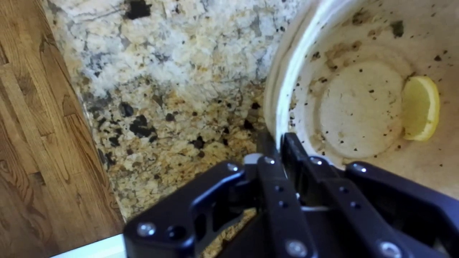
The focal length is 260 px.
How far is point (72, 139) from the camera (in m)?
1.122
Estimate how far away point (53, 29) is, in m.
0.213
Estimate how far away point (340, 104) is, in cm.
22.6
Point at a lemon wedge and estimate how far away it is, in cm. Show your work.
Position in the image: (421, 108)
Endpoints: (420, 76), (420, 141)
Apparent size = 141 - 76 = 65 px
Actual size ~ 5.2 cm
Distance from the camera = focal length * actual size / apparent size = 260 * 5.2 / 65 = 20.8 cm
